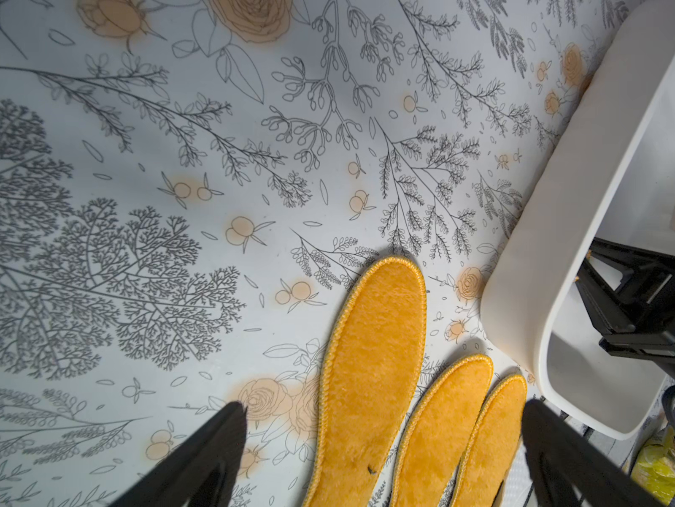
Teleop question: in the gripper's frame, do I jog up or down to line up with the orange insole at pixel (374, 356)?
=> Down.
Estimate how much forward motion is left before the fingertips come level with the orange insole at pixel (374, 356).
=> Approximately 8.5 cm.
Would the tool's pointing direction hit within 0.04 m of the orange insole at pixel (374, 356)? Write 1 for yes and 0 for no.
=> 0
